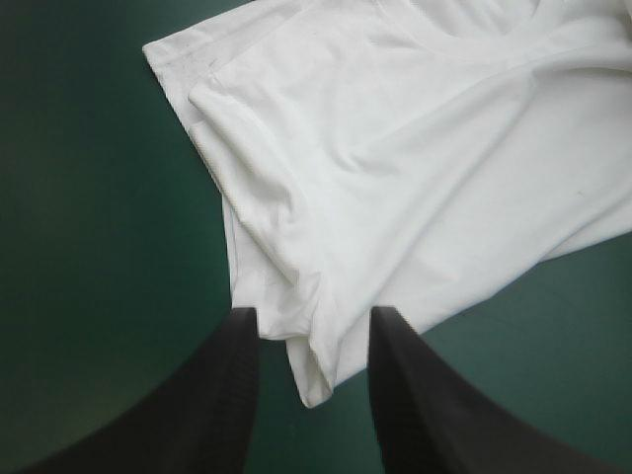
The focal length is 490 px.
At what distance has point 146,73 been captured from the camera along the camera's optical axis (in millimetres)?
422

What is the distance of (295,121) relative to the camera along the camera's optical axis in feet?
1.318

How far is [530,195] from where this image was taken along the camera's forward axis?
39.0 cm

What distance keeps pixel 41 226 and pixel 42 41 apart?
170 mm

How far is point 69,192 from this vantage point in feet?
1.280

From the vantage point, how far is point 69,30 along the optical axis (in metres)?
0.435

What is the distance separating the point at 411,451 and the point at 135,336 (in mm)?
318

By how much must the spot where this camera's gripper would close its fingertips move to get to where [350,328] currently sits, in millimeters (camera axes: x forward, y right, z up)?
(210, 24, -47)

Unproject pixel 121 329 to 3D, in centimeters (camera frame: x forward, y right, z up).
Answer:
(35.9, -13.8, -8.5)

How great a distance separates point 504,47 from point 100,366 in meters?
0.414

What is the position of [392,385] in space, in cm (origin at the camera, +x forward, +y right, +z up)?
(9.2, 1.5, -3.3)

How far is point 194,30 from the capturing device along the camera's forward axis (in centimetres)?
43.4

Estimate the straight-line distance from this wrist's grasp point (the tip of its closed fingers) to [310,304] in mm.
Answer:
221

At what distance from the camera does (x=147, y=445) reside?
64 mm

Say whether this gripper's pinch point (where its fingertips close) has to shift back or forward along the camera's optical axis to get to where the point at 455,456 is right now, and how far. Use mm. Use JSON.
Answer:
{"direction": "back", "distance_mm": 59}

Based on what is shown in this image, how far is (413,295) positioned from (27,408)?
0.929ft

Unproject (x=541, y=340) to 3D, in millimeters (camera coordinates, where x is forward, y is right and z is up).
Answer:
(356, 166, -92)

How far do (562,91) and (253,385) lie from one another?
15.95 inches

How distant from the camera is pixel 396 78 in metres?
0.419

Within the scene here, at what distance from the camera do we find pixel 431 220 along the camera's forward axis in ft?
1.235

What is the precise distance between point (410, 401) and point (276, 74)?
0.374 meters

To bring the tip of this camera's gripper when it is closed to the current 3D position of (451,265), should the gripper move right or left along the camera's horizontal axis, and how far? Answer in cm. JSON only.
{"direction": "right", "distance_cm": 10.4}
